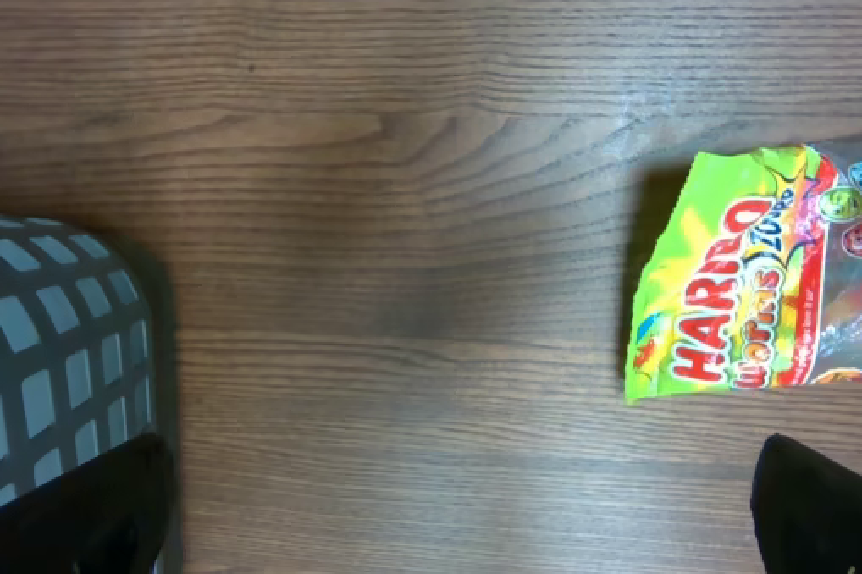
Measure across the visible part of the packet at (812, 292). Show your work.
Physical size ≈ 11.4 cm
Edges: (802, 146), (819, 381)
Size in pixels = √((819 − 802)² + (381 − 146)²) = 236 px
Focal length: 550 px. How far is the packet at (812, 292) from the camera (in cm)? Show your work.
Distance = focal length × physical size / size in pixels = 550 × 11.4 / 236 = 26.6 cm
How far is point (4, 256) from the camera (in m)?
0.212
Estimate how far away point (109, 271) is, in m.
0.259
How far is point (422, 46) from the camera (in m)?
0.281
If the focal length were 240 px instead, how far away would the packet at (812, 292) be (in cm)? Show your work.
Distance = focal length × physical size / size in pixels = 240 × 11.4 / 236 = 11.6 cm
